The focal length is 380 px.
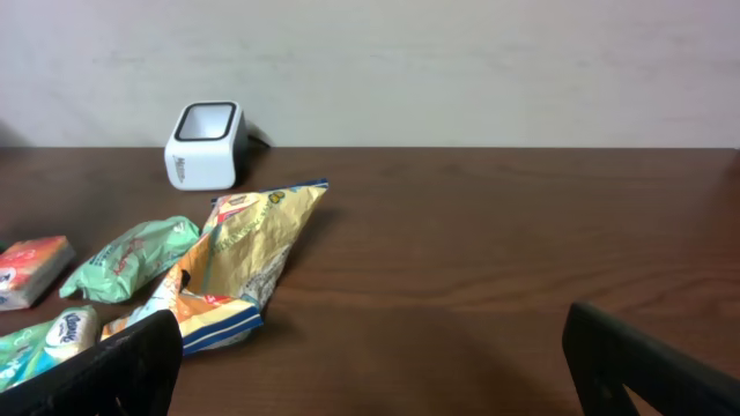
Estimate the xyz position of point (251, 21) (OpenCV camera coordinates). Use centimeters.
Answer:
(-16.3, -26.3, 52.9)

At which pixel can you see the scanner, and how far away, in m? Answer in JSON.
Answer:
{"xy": [205, 146], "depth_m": 0.478}

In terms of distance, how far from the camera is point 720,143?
1.930 ft

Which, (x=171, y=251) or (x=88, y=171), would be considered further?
(x=88, y=171)

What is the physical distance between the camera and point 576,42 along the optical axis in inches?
20.59

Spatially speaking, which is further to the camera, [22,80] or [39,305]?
[22,80]

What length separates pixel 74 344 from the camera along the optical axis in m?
0.253

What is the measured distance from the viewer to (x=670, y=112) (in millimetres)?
566

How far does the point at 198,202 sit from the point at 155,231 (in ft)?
0.412

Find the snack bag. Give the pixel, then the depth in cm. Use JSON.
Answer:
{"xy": [243, 260], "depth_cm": 31.4}

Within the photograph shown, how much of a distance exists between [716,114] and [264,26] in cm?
68.9

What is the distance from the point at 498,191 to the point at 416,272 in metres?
0.195

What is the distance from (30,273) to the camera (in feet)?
1.063

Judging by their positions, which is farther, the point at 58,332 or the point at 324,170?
the point at 324,170

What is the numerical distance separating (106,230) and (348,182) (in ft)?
0.961

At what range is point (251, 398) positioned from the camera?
0.827 ft

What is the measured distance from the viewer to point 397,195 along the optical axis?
1.567 ft

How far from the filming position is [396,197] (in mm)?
475

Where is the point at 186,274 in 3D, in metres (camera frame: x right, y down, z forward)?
(-0.124, 0.047, 0.258)
